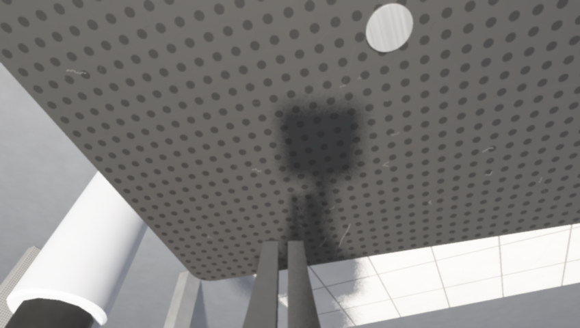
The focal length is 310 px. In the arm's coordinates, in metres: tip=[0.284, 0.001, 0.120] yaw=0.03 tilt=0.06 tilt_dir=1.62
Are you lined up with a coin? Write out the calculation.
Coin: at (388, 27)
Going straight down, the gripper lands at: (285, 113)
Error right in the image ≈ 0.051 m
Error up in the image ≈ 0.050 m
Image right, in the arm's axes = (cos(yaw), sin(yaw)) = (cos(0.03), sin(0.03)) = (1.000, 0.030)
Image up, in the arm's axes = (-sin(yaw), cos(yaw)) = (-0.030, 1.000)
Move = error right · image right + error up · image up = 0.051 · (1.000, 0.030) + 0.050 · (-0.030, 1.000) = (0.049, 0.052) m
Goal = tip + move = (0.284, 0.001) + (0.049, 0.052) = (0.333, 0.053) m
Length of the move = √(0.049² + 0.052²) = 0.071 m
Lined up (within 0.02 m)? 0.071 ≥ 0.02, so no
